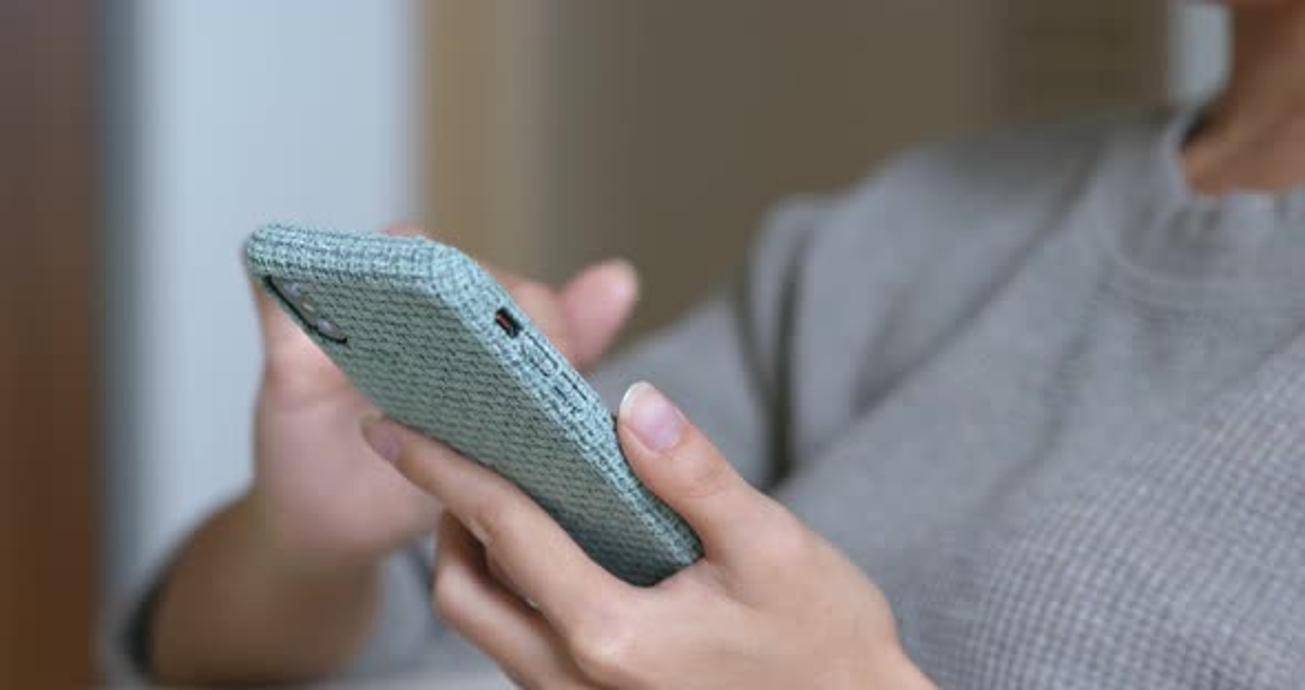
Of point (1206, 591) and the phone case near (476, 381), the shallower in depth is the phone case near (476, 381).
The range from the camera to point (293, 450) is 31.3 in.
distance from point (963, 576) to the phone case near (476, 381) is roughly 8.8 in
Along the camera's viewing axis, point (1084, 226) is 33.4 in out.
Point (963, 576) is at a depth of 29.1 in.
